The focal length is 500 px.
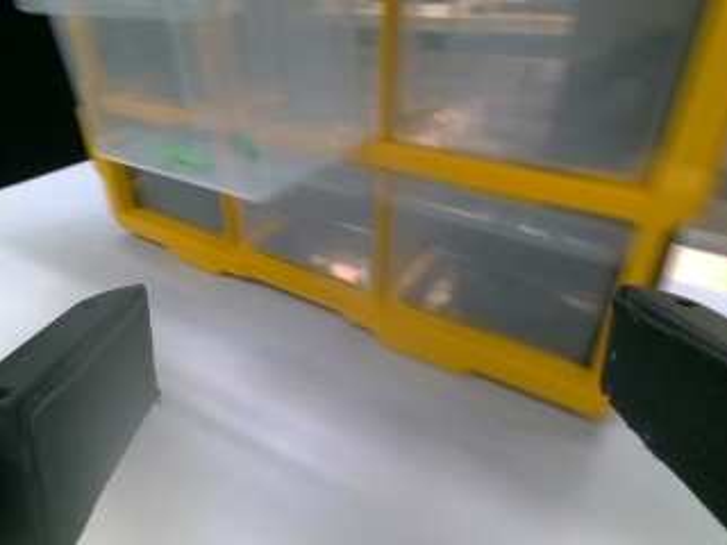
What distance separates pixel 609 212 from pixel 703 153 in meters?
0.037

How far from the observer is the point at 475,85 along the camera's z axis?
0.722 feet

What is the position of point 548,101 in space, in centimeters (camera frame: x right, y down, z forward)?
(7.6, -7.1, 20.7)

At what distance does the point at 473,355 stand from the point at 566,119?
0.126 m

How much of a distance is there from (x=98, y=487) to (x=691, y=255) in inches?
20.46

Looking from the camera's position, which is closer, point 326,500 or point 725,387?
point 725,387

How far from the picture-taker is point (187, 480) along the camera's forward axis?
8.66 inches

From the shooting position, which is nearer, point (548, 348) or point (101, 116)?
point (101, 116)

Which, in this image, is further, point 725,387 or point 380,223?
point 380,223

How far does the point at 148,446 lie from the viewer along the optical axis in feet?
0.771

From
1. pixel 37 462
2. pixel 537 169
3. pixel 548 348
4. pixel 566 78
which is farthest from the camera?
pixel 548 348

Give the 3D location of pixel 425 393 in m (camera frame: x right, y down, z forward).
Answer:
(0.033, 0.066, 0.269)

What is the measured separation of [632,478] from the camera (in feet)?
0.747

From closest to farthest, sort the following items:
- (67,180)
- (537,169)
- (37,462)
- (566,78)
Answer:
1. (37,462)
2. (566,78)
3. (537,169)
4. (67,180)

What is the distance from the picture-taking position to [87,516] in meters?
0.070

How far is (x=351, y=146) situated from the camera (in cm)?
24.2

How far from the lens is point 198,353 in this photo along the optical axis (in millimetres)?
292

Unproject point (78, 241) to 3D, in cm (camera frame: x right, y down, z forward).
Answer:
(-24.5, -2.6, 40.9)

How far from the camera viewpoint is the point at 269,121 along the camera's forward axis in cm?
19.2

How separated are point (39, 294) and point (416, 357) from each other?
0.273 metres

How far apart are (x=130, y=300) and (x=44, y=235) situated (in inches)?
16.34

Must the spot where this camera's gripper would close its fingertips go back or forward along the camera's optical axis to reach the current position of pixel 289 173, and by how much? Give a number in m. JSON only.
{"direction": "forward", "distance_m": 0.089}

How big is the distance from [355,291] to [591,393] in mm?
140

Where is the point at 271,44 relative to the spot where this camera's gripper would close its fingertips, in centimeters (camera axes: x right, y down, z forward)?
(-3.6, -9.2, 7.0)

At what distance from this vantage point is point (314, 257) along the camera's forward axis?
322mm

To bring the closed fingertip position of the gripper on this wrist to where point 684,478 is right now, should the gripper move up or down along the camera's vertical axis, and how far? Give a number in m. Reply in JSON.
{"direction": "down", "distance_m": 0.026}

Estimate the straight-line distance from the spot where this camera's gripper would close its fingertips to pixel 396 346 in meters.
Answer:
0.189
